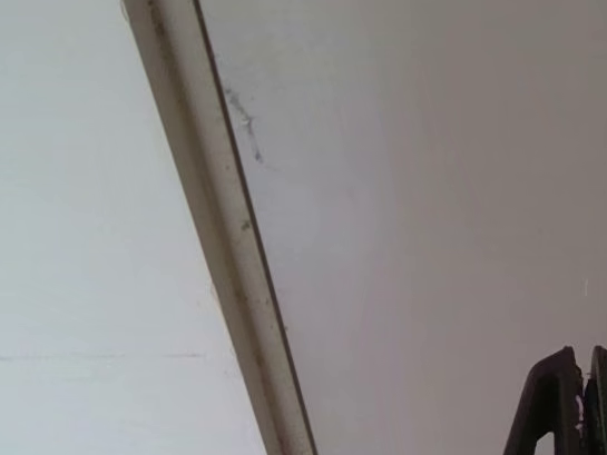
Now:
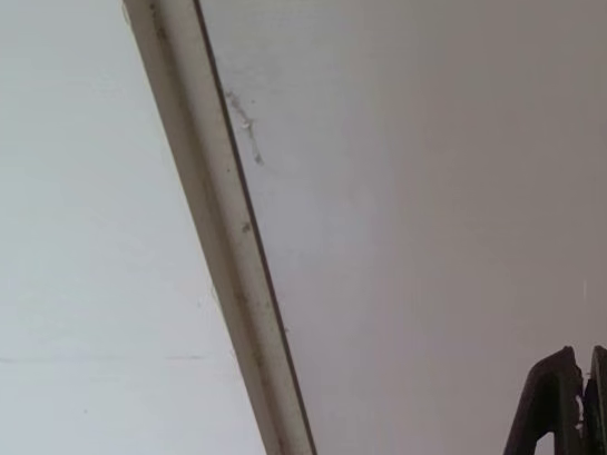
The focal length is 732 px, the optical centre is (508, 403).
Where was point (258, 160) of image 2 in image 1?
[258, 158]
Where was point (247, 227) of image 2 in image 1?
[247, 225]
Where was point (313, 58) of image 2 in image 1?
[312, 55]
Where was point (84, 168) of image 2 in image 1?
[82, 166]
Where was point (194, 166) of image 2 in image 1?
[193, 163]
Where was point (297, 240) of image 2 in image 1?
[297, 239]
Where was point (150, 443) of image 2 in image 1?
[150, 441]
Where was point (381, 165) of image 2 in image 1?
[381, 163]
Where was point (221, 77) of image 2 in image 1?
[219, 74]
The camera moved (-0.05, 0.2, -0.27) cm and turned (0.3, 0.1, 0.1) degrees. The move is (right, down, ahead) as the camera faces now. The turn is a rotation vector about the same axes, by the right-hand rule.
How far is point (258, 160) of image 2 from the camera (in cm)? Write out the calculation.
Same point in image 1: (258, 158)
Lens distortion: small
With the camera's turn undone = (258, 158) rotated by (-0.3, -0.1, -0.1) degrees = (257, 163)
Parallax in y = 163 − 160 = 3 px, too small to triangulate
Depth ≈ 52.9 cm
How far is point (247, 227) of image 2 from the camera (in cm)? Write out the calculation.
Same point in image 1: (247, 225)
Lens distortion: small
With the camera's turn undone = (247, 225) rotated by (-0.3, -0.1, -0.1) degrees = (246, 229)
Parallax in y = 229 − 227 = 2 px, too small to triangulate
Depth ≈ 56.2 cm
